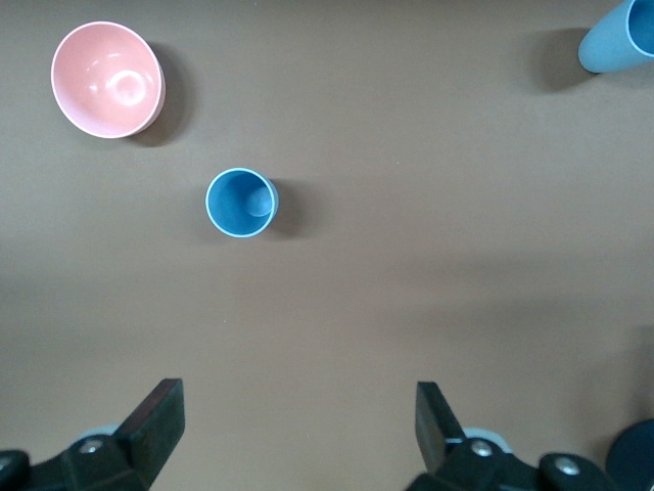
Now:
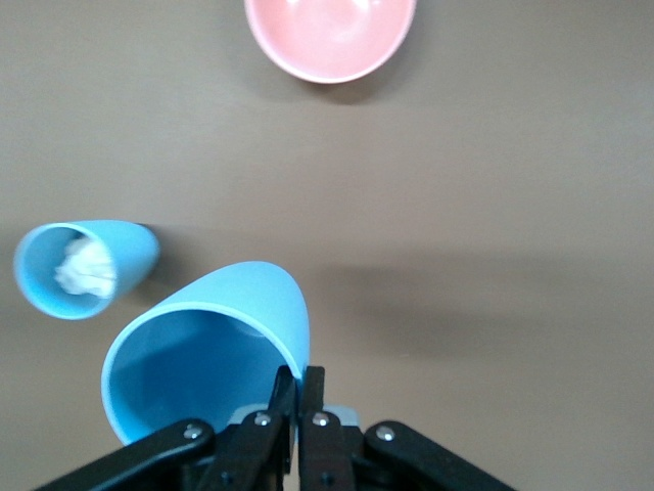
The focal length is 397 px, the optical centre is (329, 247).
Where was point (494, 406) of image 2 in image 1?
[300, 352]
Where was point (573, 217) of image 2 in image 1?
[326, 205]
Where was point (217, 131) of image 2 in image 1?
[66, 175]
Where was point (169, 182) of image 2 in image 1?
[39, 215]
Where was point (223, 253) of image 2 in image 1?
[85, 260]
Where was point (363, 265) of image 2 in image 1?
[183, 258]
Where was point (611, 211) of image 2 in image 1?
[352, 197]
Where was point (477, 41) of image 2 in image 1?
[232, 91]
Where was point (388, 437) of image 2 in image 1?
on the gripper
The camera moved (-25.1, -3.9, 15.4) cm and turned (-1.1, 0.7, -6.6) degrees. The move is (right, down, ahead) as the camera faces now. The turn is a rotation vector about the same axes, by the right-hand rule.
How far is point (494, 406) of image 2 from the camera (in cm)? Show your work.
In image 1: (300, 352)
Lens distortion: small
With the camera's turn undone = (300, 352) rotated by (1.1, -0.7, 6.6) degrees = (284, 340)
Parallax in x = 284 − 494 = -210 px
Pixels from centre = 284 − 329 = -45 px
Depth = (focal length × move right − pixels from centre × move ahead) ÷ parallax = (397 × (-25.1) − (-45) × 15.4) ÷ (-210) = (-9964.7 − (-693)) ÷ (-210) = -9271.7 ÷ (-210) = 44.2 cm
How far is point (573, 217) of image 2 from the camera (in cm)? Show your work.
In image 1: (326, 205)
Lens distortion: small
With the camera's turn undone = (326, 205) rotated by (1.1, -0.7, 6.6) degrees = (326, 197)
Parallax in x = 326 − 573 = -247 px
Pixels from centre = 326 − 329 = -3 px
Depth = (focal length × move right − pixels from centre × move ahead) ÷ parallax = (397 × (-25.1) − (-3) × 15.4) ÷ (-247) = (-9964.7 − (-46.2)) ÷ (-247) = -9918.5 ÷ (-247) = 40.2 cm
